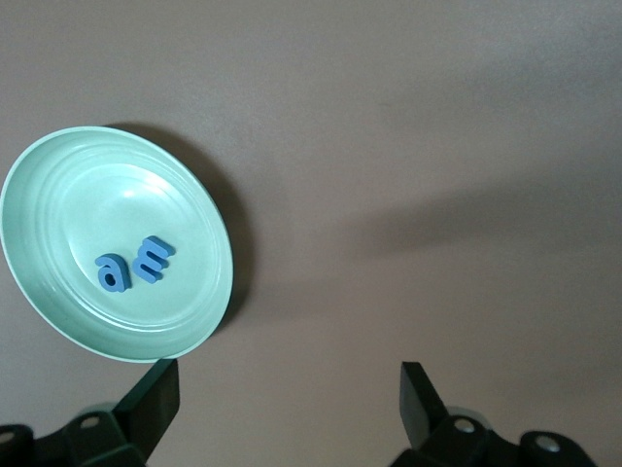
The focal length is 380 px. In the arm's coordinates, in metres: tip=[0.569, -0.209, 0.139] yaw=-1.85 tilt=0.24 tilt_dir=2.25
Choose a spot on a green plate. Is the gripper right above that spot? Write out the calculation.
Green plate: pixel (58, 321)
Spot straight below the gripper: (326, 264)
Error right in the picture ≈ -0.236 m
Error up in the picture ≈ -0.054 m
Picture right, in the arm's axes = (cos(yaw), sin(yaw)) = (cos(-1.85), sin(-1.85)) = (-0.276, -0.961)
Picture up, in the arm's axes = (-sin(yaw), cos(yaw)) = (0.961, -0.276)
Move = error right × picture right + error up × picture up = -0.236 × (-0.276, -0.961) + (-0.054) × (0.961, -0.276) = (0.013, 0.242) m
Target = tip + move = (0.569, -0.209) + (0.013, 0.242) = (0.582, 0.033) m
Distance to move = √(0.013² + 0.242²) = 0.242 m
Lined up (within 0.02 m)? 0.242 ≥ 0.02, so no
